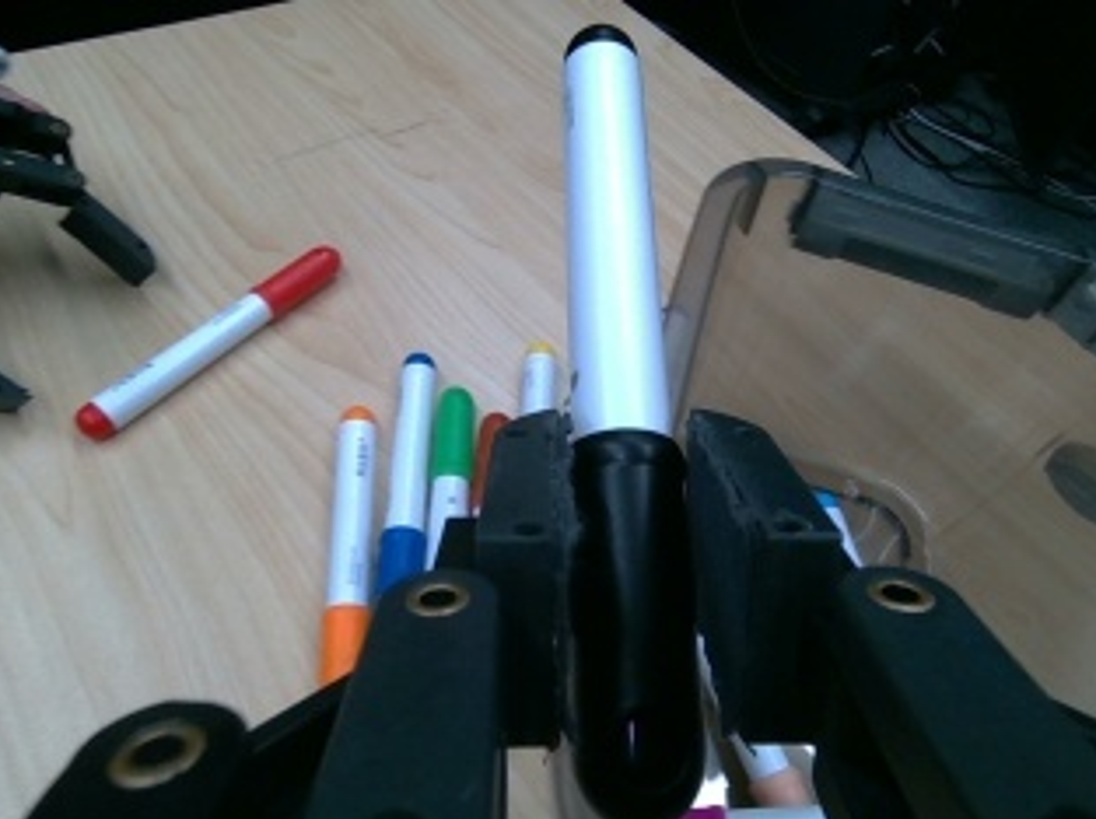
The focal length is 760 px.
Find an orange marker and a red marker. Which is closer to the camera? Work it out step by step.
Orange marker: pixel (348, 558), depth ≈ 27.5 cm
Red marker: pixel (309, 274), depth ≈ 35.4 cm
Compare the depths: 27.5 < 35.4
Closer to the camera: orange marker
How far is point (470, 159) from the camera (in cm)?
44.4
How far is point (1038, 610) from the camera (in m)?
0.29
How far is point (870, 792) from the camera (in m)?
0.06
